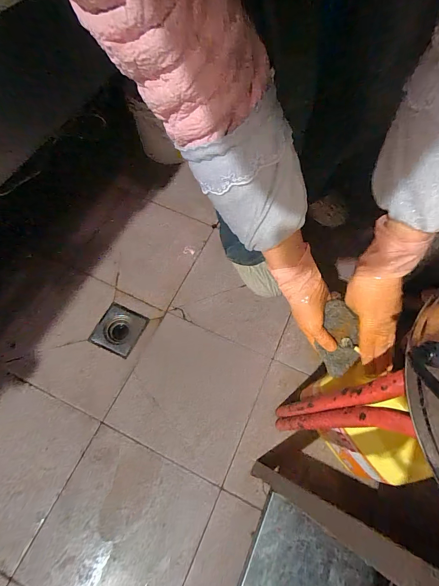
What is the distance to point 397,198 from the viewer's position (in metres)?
0.30

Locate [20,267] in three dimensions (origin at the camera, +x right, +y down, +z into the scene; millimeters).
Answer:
(-440, -55, 676)

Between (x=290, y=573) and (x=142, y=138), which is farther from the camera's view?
(x=142, y=138)

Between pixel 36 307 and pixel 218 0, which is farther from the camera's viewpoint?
pixel 36 307

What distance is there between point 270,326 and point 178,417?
1.018 ft

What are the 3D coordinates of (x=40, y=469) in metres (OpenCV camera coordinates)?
(-0.378, 0.374, 0.644)

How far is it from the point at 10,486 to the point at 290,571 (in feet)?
1.84

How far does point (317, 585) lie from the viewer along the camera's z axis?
17.99 inches

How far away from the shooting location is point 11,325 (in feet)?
2.23

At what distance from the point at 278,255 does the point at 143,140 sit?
29.58 inches

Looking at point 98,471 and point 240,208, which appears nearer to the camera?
point 240,208

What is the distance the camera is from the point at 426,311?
322 mm

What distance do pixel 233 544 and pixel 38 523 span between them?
394 millimetres

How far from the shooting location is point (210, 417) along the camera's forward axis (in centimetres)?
68.5

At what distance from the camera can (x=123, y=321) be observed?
2.629 ft

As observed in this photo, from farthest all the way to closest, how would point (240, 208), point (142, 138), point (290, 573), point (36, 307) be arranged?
point (142, 138), point (36, 307), point (290, 573), point (240, 208)

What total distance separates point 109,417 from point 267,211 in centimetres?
60.0

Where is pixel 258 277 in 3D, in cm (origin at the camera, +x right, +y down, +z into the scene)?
(10.2, -4.1, 80.2)

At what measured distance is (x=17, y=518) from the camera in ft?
2.01

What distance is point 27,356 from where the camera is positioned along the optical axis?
72.4cm

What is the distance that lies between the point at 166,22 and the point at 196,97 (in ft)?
0.16

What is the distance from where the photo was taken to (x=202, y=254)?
0.89 meters

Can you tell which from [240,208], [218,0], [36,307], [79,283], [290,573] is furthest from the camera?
[79,283]
